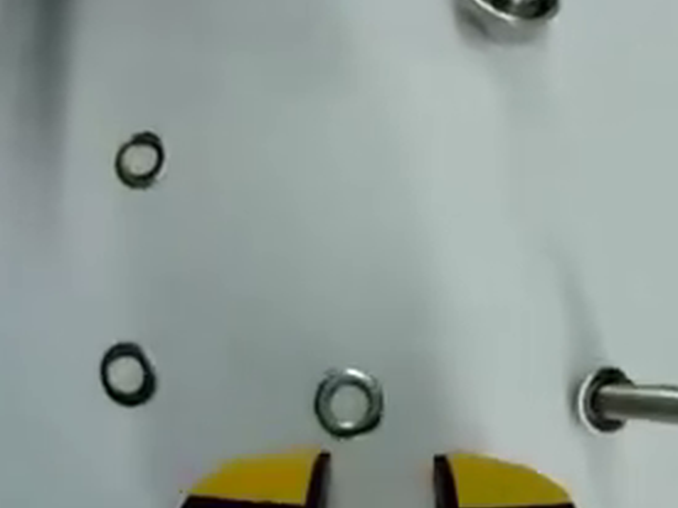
will need to grip the round metal washer at x=343, y=378, how wide is it
Use centimetres. Number only.
Answer: 1.9
